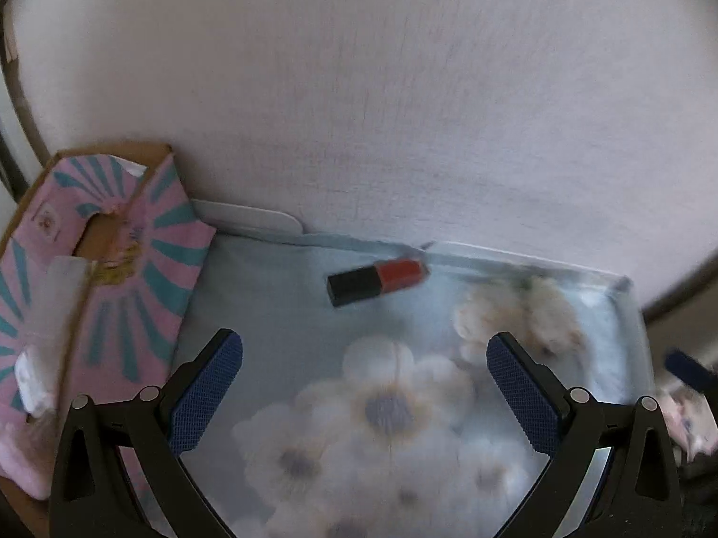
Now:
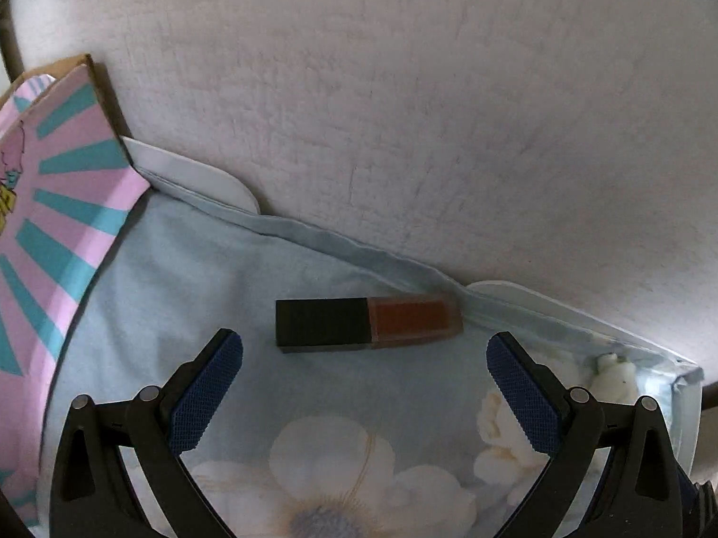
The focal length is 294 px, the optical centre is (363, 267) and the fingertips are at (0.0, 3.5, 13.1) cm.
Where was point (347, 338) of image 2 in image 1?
[369, 292]
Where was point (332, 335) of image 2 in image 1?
[361, 290]
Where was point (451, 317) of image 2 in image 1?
[423, 269]
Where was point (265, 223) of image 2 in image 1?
[306, 238]
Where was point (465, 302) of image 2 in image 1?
[427, 258]
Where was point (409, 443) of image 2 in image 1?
[418, 344]
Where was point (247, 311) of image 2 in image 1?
[308, 290]
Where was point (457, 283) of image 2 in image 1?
[421, 249]
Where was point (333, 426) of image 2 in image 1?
[372, 342]
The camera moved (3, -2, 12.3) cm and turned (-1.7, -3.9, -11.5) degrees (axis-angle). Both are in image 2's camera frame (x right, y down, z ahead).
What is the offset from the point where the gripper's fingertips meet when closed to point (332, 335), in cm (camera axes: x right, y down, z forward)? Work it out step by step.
Match in image 1: (361, 290)
Lens distortion: small
Without the rotation = (361, 290) rotated by (1.7, 3.9, 11.5) degrees = (377, 282)
Disparity in y = 282 - 335 = -53 px
Pixels from centre = 282 - 267 = 15 px
Depth = (focal length · move down - pixels from centre · move ahead) / disparity = (294 · (-2) - 15 · 12.3) / (-53) = (-588 - 184.5) / (-53) = -772.5 / (-53) = 14.6 cm
Right of the camera = (x - centre x) · depth / focal length = (332 - 363) · 14.6 / 294 = -1.5 cm
Down from the camera = (y - centre y) · depth / focal length = (335 - 267) · 14.6 / 294 = 3.4 cm
Offset = (right, down, depth) - fingertips = (-1.5, 3.4, 14.6) - (0.0, 3.5, 13.1) = (-1.5, -0.1, 1.5) cm
If I closed now, would that point be between the fingertips? no
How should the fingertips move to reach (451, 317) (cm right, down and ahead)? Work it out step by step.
Match in image 1: (423, 269)
Lens distortion: small
Without the rotation = (423, 269) rotated by (1.7, 3.9, 11.5) degrees = (443, 274)
Disparity in y = 274 - 317 = -43 px
Pixels from centre = 274 - 267 = 7 px
Depth = (focal length · move down - pixels from centre · move ahead) / disparity = (294 · (-2) - 7 · 12.3) / (-43) = (-588 - 86.1) / (-43) = -674.1 / (-43) = 15.7 cm
Right of the camera ≈ 4.9 cm
Down from the camera ≈ 2.8 cm
Offset = (right, down, depth) - fingertips = (4.9, 2.8, 15.7) - (0.0, 3.5, 13.1) = (4.9, -0.7, 2.6) cm
If I closed now, would that point be between the fingertips? no
